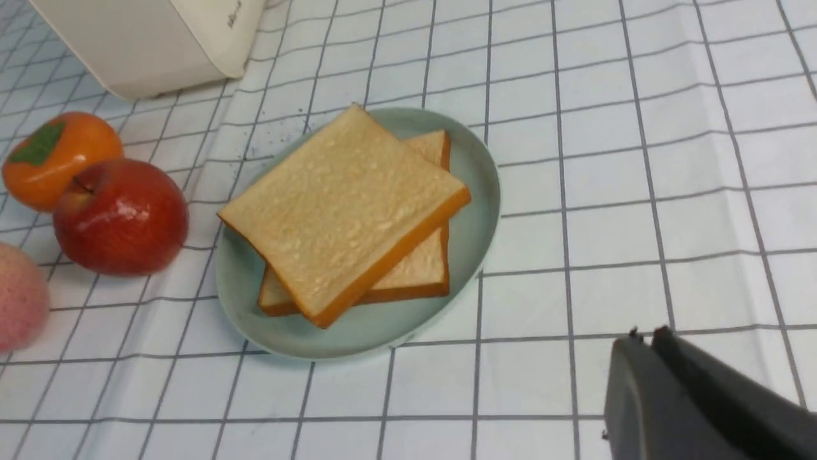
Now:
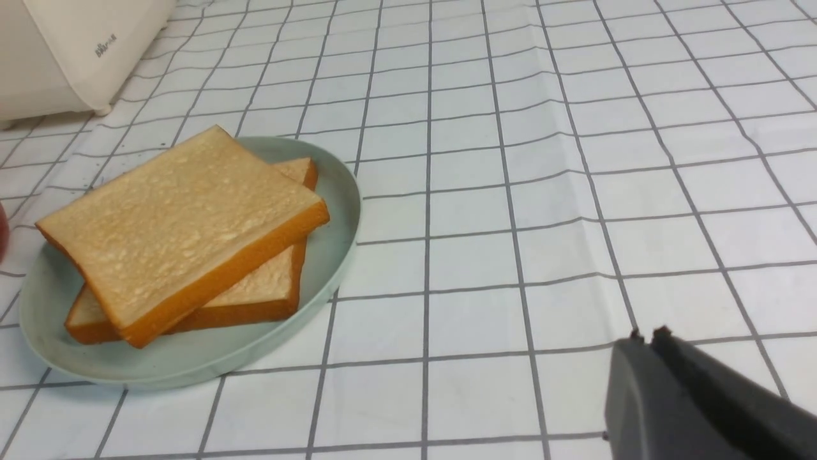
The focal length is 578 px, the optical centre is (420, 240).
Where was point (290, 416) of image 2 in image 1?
[456, 386]
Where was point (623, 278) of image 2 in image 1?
[767, 255]
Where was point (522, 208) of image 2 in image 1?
[661, 175]
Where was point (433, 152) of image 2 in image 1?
[563, 110]
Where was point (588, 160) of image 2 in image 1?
[731, 117]
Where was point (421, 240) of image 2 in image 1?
[558, 212]
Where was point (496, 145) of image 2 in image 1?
[631, 99]
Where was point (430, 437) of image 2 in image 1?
[580, 411]
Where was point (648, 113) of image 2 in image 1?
[800, 53]
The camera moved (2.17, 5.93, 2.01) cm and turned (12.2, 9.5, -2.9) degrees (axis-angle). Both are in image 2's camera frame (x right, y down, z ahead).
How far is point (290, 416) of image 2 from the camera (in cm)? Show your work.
In image 1: (456, 386)
Lens distortion: small
Without the rotation = (456, 386) rotated by (-12.2, -9.5, 2.9) degrees = (347, 527)
Disparity in y = 527 - 416 = 111 px
Pixels from centre = 527 - 240 = 287 px
Depth = (focal length * move down - pixels from centre * move ahead) / disparity = (578 * 5.93 - 287 * 2.01) / 111 = (3427.54 - 576.87) / 111 = 2850.67 / 111 = 25.7 cm
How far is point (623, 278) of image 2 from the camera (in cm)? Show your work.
In image 1: (767, 255)
Lens distortion: small
Without the rotation = (767, 255) rotated by (-12.2, -9.5, 2.9) degrees = (651, 389)
Disparity in y = 389 - 278 = 111 px
Pixels from centre = 389 - 240 = 149 px
Depth = (focal length * move down - pixels from centre * move ahead) / disparity = (578 * 5.93 - 149 * 2.01) / 111 = (3427.54 - 299.49) / 111 = 3128.05 / 111 = 28.2 cm
